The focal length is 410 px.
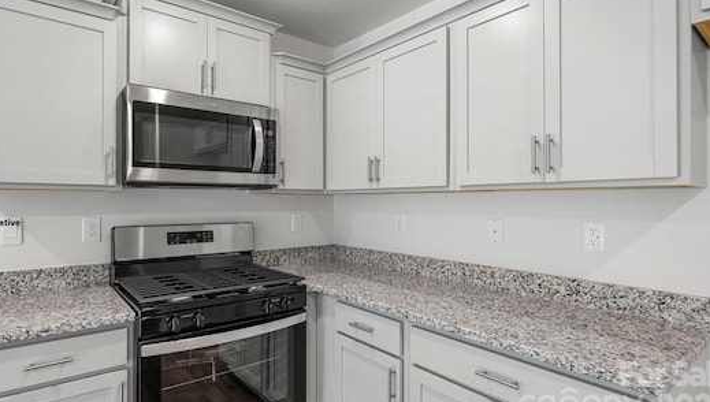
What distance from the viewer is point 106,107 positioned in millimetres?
1759

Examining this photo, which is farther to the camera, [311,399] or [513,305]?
[311,399]

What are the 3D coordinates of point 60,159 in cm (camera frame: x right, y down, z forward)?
(-125, -18, 165)

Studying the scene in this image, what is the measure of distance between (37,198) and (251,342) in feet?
4.02

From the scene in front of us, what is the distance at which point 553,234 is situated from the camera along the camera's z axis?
6.31ft

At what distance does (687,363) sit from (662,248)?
519 millimetres

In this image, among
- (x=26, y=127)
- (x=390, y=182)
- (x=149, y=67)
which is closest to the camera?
(x=26, y=127)

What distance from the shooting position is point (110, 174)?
5.80 feet

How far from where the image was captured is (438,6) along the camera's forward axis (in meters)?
2.42

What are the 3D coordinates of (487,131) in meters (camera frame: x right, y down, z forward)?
(0.56, -0.30, 1.80)

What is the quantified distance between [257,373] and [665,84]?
1.93 m

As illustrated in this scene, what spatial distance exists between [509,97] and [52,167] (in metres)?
1.92

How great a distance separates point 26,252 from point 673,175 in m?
2.58

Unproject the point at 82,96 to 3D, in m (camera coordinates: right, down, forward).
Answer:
(-1.19, -0.46, 1.70)

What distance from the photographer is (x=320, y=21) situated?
2.60m

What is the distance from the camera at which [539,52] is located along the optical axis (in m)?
1.63

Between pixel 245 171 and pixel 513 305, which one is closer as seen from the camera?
pixel 513 305

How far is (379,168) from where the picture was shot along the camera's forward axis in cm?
228

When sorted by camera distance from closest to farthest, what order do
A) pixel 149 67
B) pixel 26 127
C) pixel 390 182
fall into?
pixel 26 127
pixel 149 67
pixel 390 182

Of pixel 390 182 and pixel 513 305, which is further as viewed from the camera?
pixel 390 182

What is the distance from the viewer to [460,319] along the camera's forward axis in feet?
5.15

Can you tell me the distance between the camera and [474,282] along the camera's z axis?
219 centimetres

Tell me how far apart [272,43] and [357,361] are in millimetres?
2041
